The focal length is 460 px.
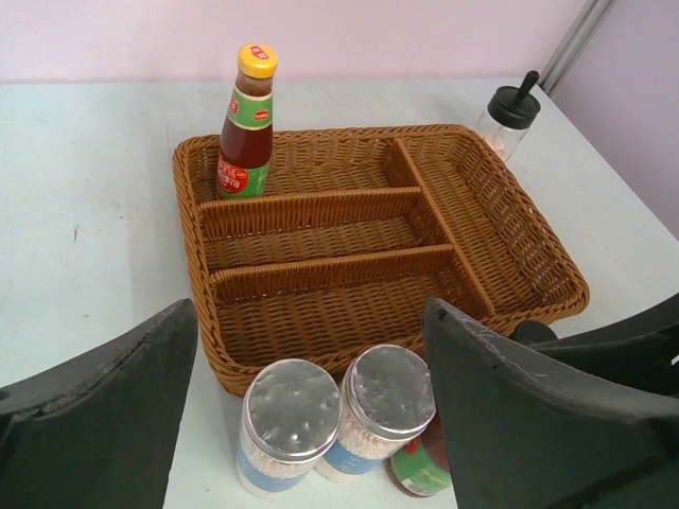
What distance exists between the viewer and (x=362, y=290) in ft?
1.615

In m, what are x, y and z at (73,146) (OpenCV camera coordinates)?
(-0.322, -0.130, 0.532)

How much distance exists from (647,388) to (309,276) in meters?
0.280

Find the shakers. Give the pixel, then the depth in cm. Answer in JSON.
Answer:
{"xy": [291, 422], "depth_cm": 25.4}

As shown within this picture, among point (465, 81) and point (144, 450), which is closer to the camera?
point (144, 450)

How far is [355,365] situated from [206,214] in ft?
0.809

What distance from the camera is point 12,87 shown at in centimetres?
56.8

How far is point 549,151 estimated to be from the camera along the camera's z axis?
747 mm

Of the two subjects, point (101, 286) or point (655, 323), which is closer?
point (655, 323)

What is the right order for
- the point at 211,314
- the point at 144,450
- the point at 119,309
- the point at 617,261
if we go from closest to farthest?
1. the point at 144,450
2. the point at 211,314
3. the point at 119,309
4. the point at 617,261

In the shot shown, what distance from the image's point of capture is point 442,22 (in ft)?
2.385

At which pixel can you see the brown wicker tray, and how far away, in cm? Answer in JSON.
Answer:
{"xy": [520, 255], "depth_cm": 55.4}

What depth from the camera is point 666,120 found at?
72.6 centimetres

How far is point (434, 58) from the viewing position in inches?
30.58

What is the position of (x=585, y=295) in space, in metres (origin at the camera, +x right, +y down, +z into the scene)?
(0.253, 0.042, 0.483)

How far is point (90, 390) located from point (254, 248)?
42.1cm

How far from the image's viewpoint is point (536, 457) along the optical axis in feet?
0.250

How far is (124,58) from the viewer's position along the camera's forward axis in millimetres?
601
